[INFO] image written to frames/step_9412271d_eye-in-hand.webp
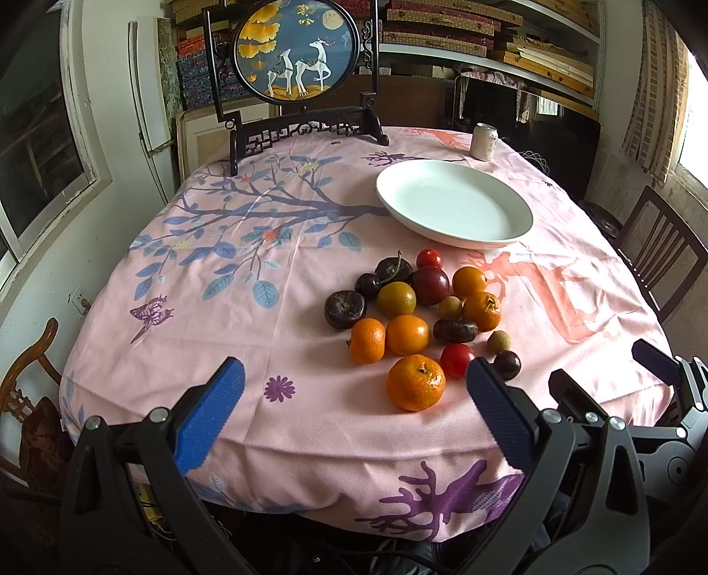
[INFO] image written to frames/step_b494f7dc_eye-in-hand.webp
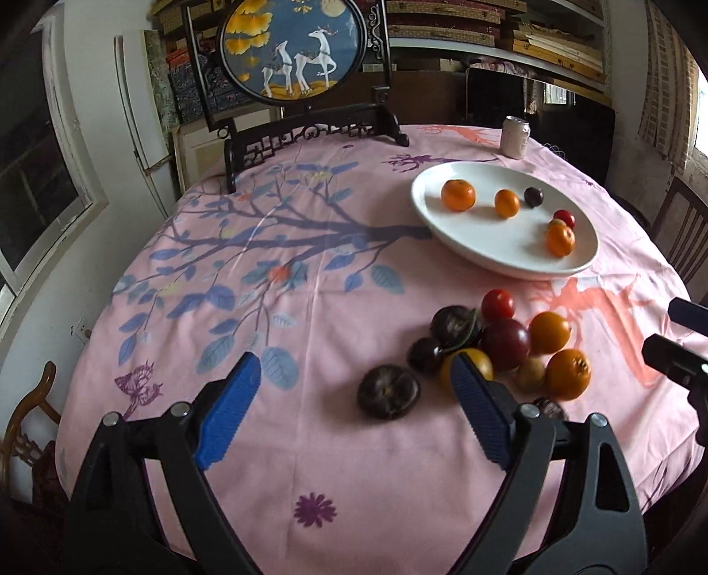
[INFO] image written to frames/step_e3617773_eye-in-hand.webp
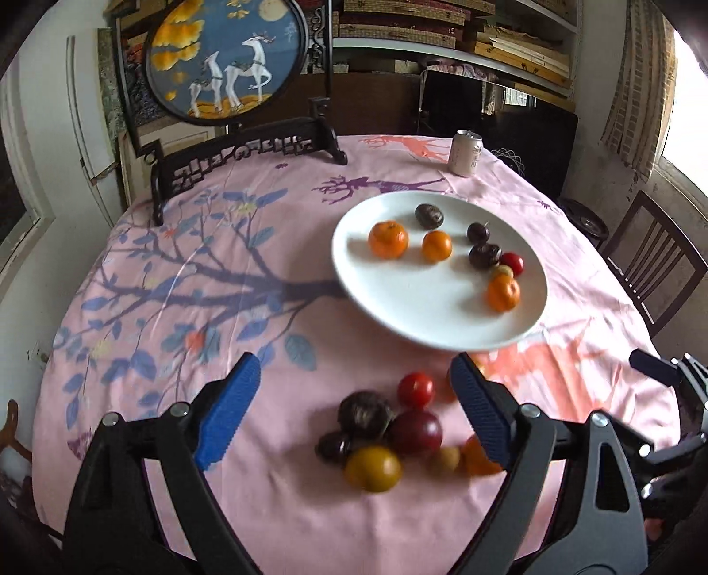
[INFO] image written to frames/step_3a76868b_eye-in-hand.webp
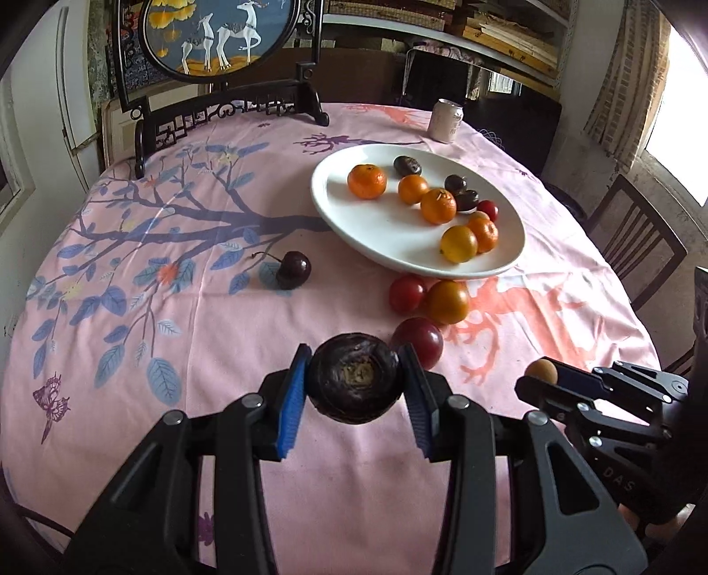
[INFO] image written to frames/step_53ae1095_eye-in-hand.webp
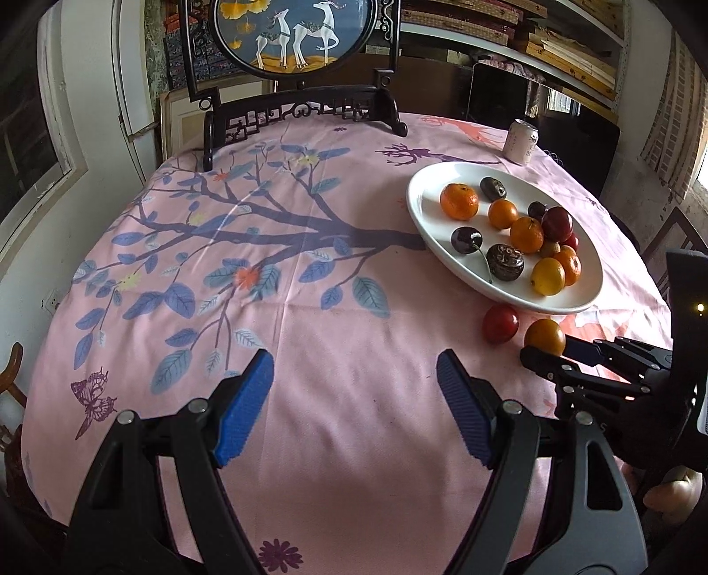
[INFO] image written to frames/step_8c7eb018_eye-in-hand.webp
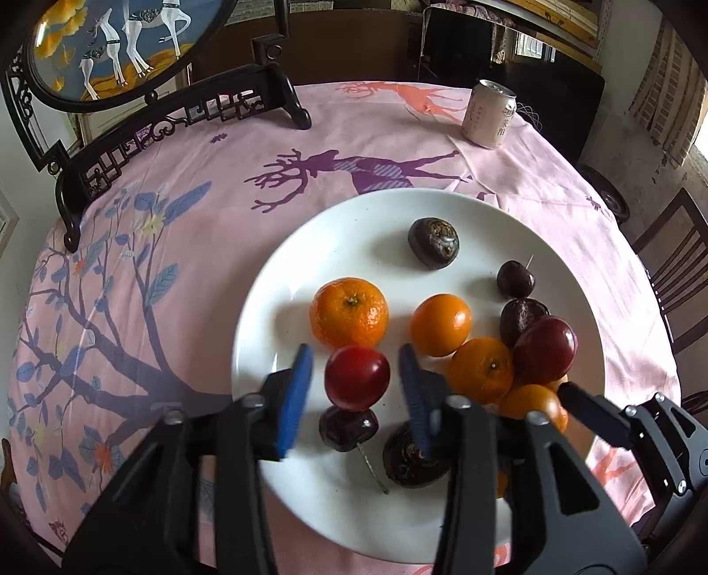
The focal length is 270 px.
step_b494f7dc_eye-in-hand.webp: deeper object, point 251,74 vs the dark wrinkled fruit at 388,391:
point 251,74
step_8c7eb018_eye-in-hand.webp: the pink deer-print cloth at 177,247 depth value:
8 inches
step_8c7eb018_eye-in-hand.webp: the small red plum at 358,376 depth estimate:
4 inches
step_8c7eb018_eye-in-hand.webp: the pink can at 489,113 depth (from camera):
11 inches
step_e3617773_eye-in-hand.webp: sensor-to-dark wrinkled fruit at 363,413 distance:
7 inches
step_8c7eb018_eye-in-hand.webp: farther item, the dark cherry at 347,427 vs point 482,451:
the dark cherry at 347,427
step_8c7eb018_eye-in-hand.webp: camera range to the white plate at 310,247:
7 inches
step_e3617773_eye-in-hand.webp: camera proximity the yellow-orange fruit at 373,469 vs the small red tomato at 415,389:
the yellow-orange fruit
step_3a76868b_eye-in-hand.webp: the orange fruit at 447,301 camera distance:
8 inches
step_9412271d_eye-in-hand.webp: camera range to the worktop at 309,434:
7 inches
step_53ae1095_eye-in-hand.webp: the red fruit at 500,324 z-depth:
7 inches
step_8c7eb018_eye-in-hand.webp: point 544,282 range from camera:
7 inches
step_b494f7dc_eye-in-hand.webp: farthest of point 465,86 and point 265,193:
point 465,86
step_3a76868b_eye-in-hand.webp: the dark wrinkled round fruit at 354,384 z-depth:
4 inches
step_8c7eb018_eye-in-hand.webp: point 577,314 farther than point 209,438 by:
4 inches
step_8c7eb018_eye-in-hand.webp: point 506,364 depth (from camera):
5 inches
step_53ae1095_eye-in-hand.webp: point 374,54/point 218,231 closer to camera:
point 218,231
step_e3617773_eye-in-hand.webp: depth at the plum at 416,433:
6 inches
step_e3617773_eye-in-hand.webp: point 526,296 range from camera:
10 inches
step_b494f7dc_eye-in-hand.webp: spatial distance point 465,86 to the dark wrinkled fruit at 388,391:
53 inches
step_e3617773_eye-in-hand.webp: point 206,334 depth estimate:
10 inches
